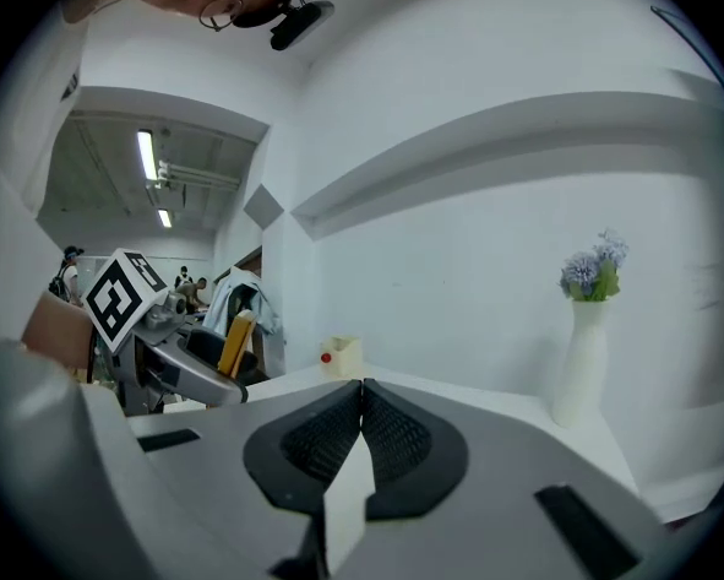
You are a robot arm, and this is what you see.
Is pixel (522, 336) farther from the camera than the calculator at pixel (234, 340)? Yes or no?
Yes.
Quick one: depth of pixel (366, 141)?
57.1 centimetres.
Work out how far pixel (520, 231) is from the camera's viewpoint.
40.5 centimetres.
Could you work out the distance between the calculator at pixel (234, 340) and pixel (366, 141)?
73.7 centimetres.
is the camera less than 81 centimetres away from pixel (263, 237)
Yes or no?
No.
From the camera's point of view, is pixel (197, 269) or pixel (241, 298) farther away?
Pixel (197, 269).
